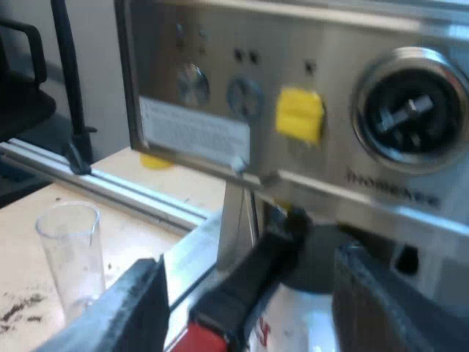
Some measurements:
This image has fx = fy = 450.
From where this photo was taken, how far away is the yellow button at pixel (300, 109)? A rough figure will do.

19 cm.

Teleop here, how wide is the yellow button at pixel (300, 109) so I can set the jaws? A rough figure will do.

2 cm.

